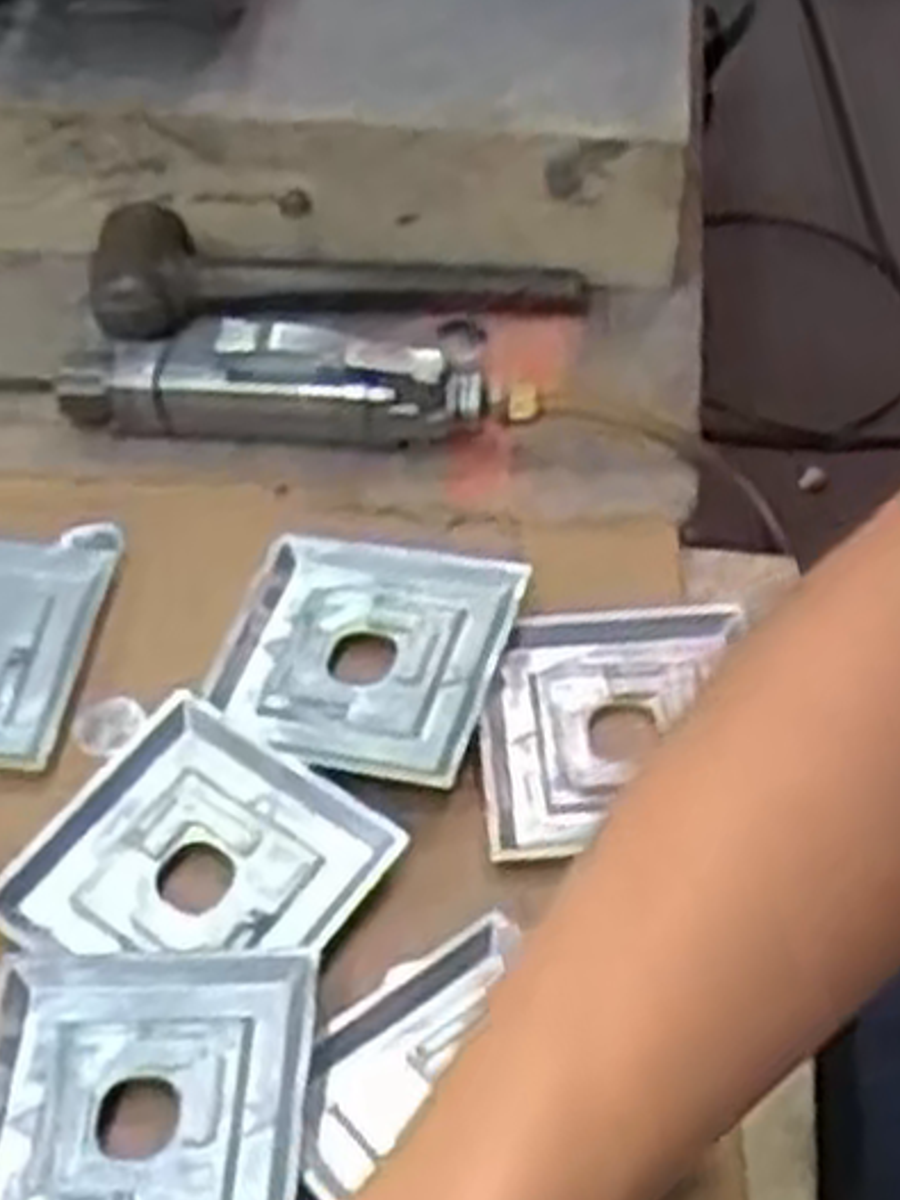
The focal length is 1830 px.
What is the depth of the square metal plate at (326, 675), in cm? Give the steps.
Endpoints: (246, 602), (488, 693)
True span: about 8.3 cm
Span in pixels = sqrt((488 - 246)^2 + (693 - 602)^2) = 259 px
Depth = focal length * true span / span in pixels = 1830 * 8.3 / 259 = 58.6 cm
